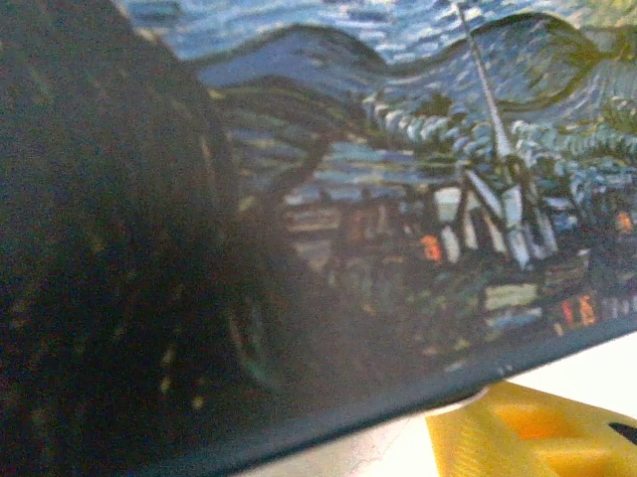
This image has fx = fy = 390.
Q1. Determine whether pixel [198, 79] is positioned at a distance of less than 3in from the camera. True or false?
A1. False.

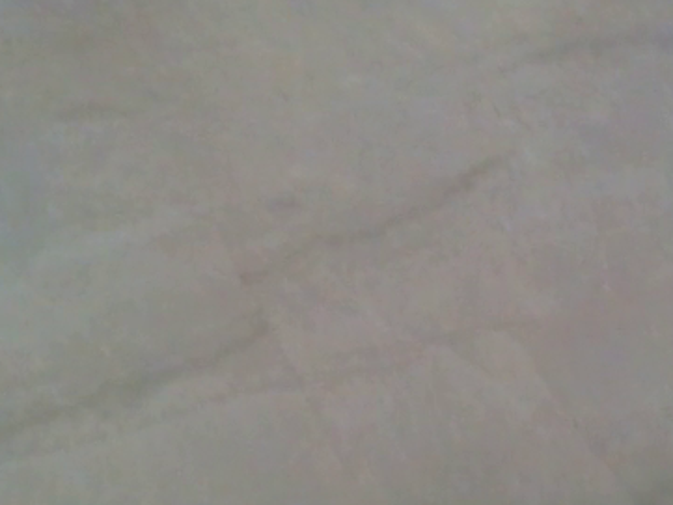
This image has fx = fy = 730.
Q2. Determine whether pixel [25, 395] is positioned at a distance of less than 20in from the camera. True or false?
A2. True.

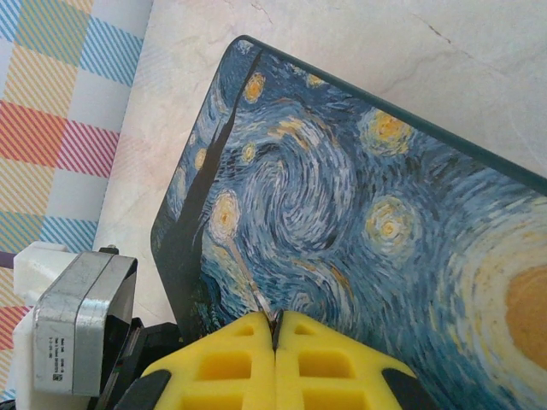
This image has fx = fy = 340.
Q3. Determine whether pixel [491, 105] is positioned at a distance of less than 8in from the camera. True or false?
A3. True.

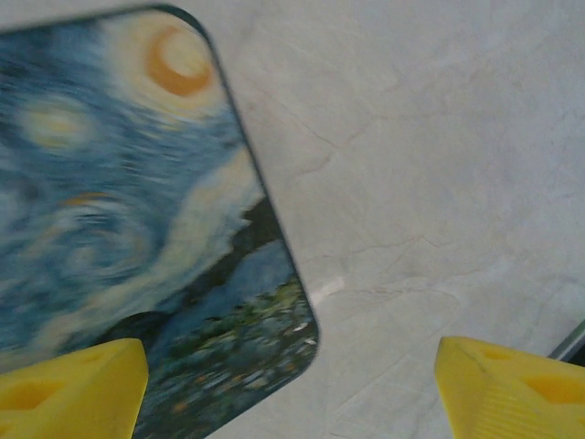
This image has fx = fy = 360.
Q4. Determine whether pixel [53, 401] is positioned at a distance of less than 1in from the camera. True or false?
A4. False.

